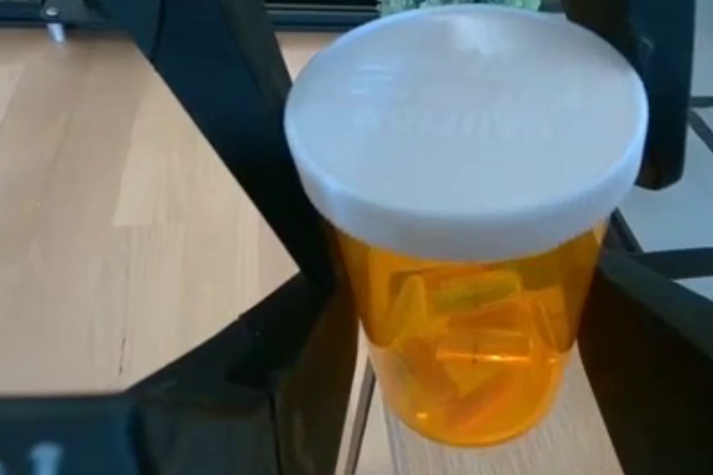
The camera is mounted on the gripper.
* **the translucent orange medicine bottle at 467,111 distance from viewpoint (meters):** 0.081
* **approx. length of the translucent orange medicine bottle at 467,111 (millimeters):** 67
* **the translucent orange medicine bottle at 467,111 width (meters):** 0.044
